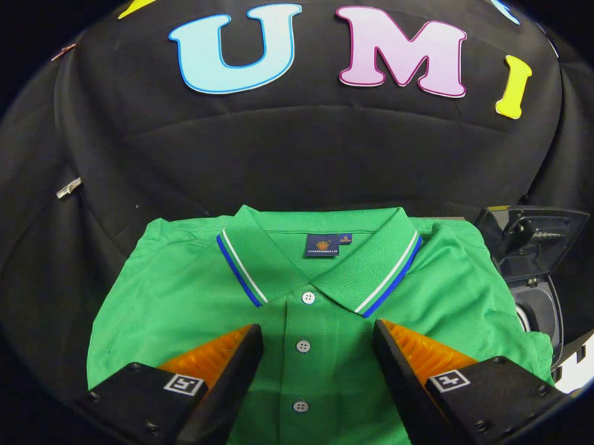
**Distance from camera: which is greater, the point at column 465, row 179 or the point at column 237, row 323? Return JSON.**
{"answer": "point at column 465, row 179"}

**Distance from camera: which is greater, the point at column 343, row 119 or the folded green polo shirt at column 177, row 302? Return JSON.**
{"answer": "point at column 343, row 119"}

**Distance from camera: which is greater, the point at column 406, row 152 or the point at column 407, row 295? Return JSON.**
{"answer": "point at column 406, row 152"}

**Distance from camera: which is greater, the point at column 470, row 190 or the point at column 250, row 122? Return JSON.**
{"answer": "point at column 470, row 190"}

